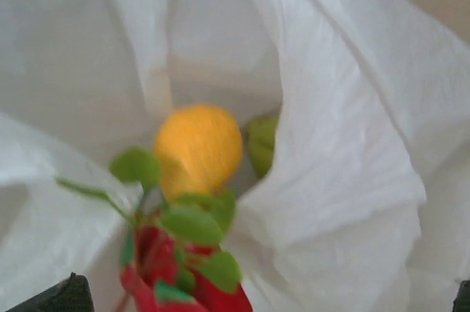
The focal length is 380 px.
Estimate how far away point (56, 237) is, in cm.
16.9
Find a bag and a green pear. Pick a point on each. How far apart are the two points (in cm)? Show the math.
Bag: pixel (403, 130), depth ≈ 18.1 cm
Green pear: pixel (262, 126), depth ≈ 31.3 cm
Difference across the image ≈ 7.3 cm
Depth difference = 31.3 - 18.1 = 13.2 cm
Total distance = √(difference across the image² + depth difference²) = √(7.3² + 13.2²) = 15.1 cm
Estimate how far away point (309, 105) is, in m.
0.175
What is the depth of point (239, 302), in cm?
23.1
